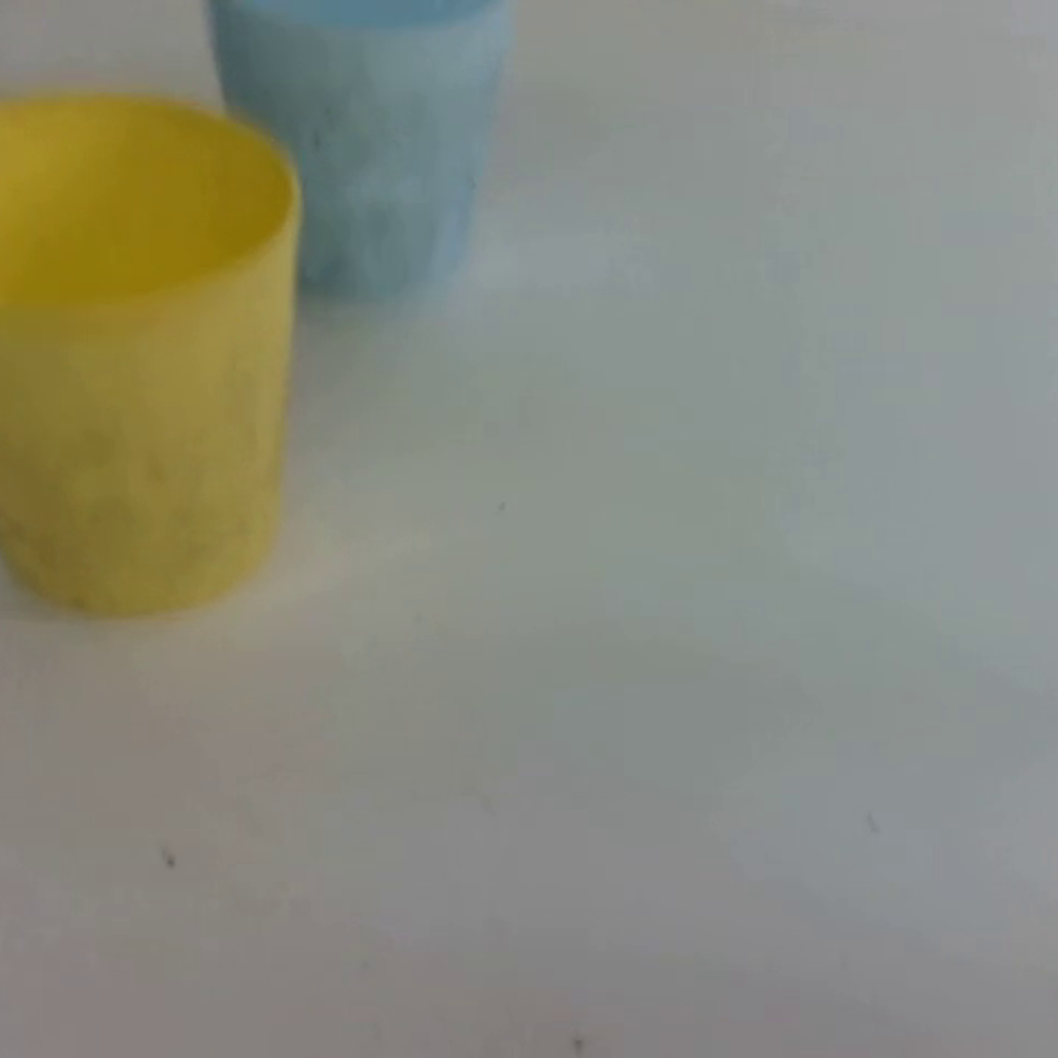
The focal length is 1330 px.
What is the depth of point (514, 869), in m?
0.261
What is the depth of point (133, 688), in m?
0.280
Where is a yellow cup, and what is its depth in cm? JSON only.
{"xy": [120, 353], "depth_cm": 22.9}
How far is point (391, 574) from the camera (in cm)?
31.2
